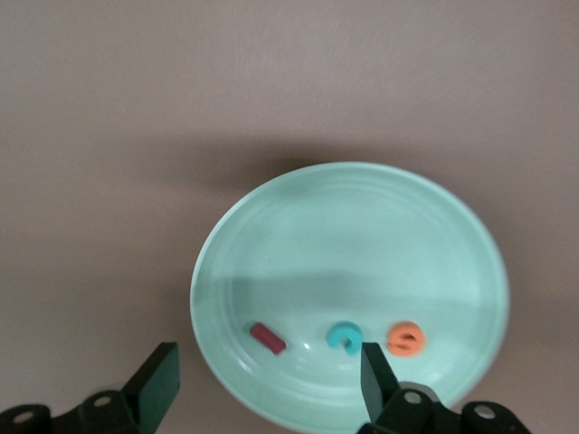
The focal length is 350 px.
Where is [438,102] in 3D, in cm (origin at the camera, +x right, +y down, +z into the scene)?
(8.6, -7.0, 20.5)

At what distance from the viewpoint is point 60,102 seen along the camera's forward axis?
8.60 inches

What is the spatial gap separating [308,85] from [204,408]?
0.259m

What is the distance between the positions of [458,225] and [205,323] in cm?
17.1

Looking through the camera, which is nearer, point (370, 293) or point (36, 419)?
point (36, 419)

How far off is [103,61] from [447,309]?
0.268 metres

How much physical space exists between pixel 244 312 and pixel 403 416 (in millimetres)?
162

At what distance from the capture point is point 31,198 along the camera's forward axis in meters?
0.239

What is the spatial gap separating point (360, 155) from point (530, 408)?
9.25 inches

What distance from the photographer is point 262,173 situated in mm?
224

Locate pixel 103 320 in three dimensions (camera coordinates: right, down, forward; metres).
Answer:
(-0.144, 0.076, 0.265)

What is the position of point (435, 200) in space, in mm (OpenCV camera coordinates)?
(83, -12, 203)

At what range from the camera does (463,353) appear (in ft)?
0.757

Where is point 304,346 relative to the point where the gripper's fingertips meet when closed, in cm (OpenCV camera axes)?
(1.9, 3.0, 9.1)

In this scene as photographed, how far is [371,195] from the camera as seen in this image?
21.4 cm

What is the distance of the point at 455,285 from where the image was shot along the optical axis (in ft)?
0.745

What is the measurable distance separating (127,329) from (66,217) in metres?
0.094

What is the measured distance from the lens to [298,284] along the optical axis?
24.1 centimetres

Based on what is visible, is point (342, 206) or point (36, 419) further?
point (342, 206)

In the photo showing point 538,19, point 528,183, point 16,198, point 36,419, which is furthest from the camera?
point 16,198

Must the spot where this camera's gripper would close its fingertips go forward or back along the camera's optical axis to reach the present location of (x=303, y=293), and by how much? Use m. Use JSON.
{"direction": "forward", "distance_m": 0.079}

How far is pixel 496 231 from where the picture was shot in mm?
226

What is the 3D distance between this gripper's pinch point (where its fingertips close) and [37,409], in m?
0.090

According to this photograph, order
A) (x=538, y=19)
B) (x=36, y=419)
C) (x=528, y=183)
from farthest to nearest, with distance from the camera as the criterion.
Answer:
(x=528, y=183) > (x=538, y=19) > (x=36, y=419)

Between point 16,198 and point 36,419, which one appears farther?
point 16,198

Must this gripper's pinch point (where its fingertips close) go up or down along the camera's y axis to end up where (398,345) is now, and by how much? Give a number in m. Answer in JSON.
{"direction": "down", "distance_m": 0.025}

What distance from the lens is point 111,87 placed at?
8.41 inches
